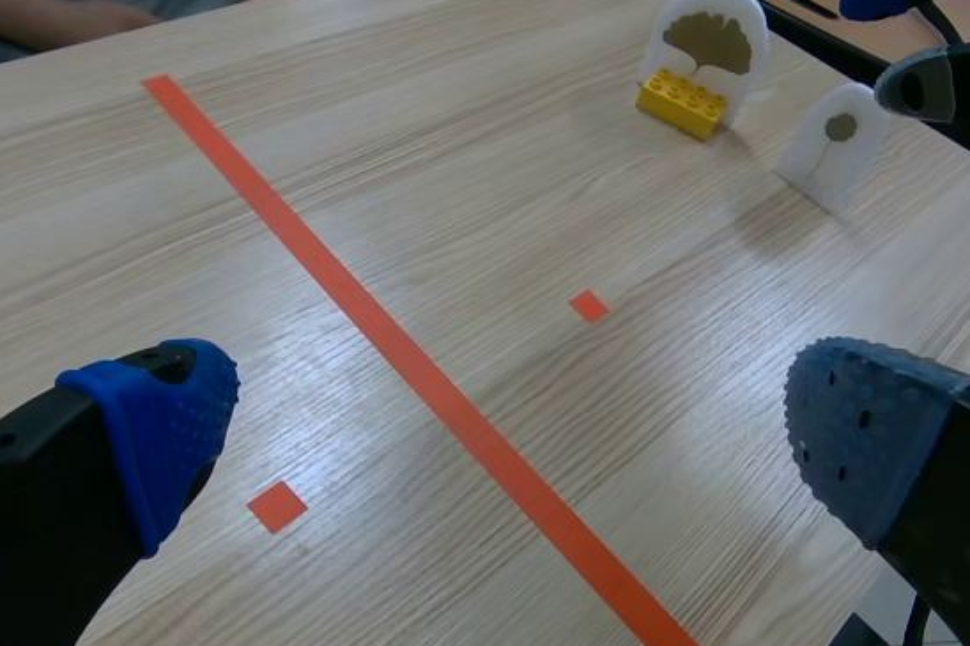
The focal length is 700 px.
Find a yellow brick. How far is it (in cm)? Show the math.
Pixel: (673, 98)
Edges: (644, 84), (720, 122)
Apparent size = √((720 − 644)² + (122 − 84)²) = 85 px
True size ≈ 6.6 cm
Depth = focal length × true size / apparent size = 700 × 6.6 / 85 = 54.4 cm
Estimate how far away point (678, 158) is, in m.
0.531
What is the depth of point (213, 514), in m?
0.315
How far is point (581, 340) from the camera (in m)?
0.408
